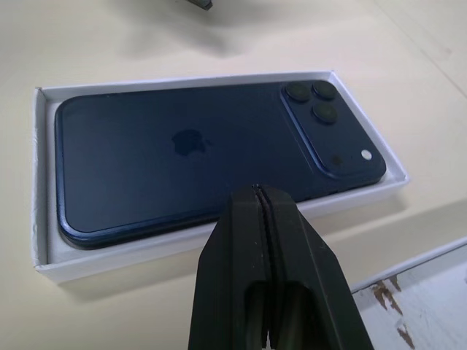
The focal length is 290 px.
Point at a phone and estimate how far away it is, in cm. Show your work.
Location: (302, 130)
Edge pixels: (56, 179), (352, 114)
Size in pixels = √((352 - 56)² + (179 - 114)²) = 303 px
Actual size ≈ 15.8 cm
Distance = focal length · actual size / size in pixels = 290 · 15.8 / 303 = 15.1 cm
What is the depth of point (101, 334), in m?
0.11
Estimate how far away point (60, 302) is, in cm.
11.5
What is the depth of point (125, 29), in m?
0.22
